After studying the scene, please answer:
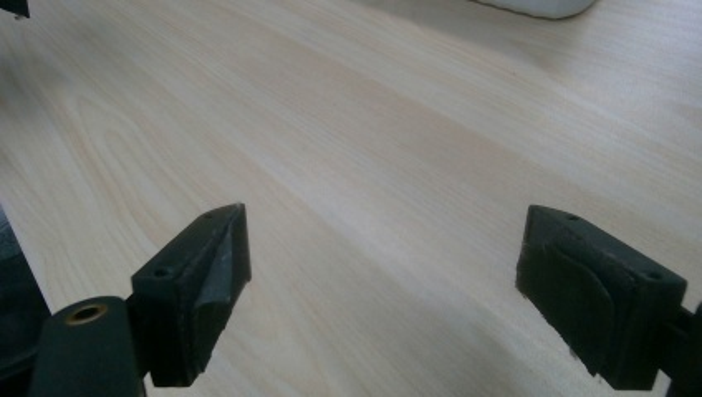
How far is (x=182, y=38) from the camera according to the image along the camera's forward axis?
0.854ft

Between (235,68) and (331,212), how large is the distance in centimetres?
13.1

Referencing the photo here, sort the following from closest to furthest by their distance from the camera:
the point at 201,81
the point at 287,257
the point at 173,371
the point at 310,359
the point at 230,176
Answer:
the point at 173,371, the point at 310,359, the point at 287,257, the point at 230,176, the point at 201,81

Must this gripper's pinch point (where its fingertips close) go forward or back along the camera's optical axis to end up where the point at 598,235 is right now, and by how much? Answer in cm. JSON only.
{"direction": "back", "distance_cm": 3.5}

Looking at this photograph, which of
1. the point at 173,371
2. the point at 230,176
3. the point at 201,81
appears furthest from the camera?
the point at 201,81

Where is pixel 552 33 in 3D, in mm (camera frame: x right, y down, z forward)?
(115, -94, 202)

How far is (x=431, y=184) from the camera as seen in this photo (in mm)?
162

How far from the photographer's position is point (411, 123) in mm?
183

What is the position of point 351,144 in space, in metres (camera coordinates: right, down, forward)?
(0.001, -0.028, 0.182)

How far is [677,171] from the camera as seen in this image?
147 mm

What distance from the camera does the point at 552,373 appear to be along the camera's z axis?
117 mm

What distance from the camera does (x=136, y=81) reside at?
0.793 feet

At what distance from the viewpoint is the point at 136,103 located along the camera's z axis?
22.9cm

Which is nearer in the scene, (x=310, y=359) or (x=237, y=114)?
(x=310, y=359)

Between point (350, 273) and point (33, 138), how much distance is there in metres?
0.229

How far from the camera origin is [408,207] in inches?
6.22

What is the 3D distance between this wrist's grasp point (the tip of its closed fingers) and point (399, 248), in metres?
0.040

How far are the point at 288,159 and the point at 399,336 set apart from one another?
101 millimetres

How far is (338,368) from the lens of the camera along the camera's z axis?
129 mm

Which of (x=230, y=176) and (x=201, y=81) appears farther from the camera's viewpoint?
(x=201, y=81)

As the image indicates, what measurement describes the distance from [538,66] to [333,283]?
15.6cm

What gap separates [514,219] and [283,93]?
0.468 feet

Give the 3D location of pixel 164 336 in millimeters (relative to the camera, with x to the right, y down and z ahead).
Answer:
(-34, 25, 66)

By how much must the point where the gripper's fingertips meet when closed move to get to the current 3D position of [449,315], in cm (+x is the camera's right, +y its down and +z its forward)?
(2.8, 3.4, 2.0)

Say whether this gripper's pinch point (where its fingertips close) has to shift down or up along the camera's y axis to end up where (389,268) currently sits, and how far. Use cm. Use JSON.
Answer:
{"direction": "down", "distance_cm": 2.0}

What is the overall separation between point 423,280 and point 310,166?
0.257ft

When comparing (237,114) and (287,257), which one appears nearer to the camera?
(287,257)
